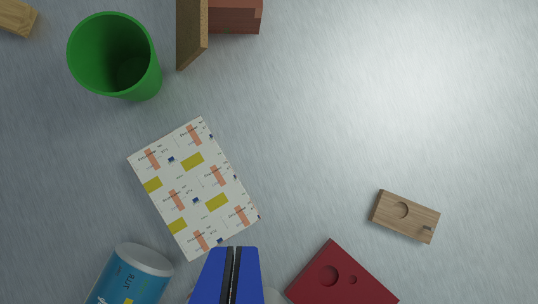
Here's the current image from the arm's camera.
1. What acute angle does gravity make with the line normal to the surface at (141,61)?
1 deg
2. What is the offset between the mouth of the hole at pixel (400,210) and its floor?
5 millimetres
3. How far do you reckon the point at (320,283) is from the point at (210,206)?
149 millimetres
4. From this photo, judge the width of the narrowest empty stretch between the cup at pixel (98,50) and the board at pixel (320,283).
255 millimetres
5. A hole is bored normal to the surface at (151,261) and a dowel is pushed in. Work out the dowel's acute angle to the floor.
0 deg
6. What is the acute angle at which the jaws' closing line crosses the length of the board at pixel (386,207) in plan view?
23 deg
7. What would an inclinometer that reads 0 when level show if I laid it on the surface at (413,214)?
0 deg
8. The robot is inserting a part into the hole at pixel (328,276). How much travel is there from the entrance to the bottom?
7 millimetres
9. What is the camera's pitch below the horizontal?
85 deg
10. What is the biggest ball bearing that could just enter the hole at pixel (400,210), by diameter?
20 millimetres
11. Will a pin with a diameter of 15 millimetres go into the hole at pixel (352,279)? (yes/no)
No
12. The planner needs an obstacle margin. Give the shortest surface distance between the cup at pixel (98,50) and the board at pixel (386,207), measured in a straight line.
276 millimetres
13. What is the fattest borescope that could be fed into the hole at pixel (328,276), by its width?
24 millimetres
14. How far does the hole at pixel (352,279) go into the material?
4 millimetres
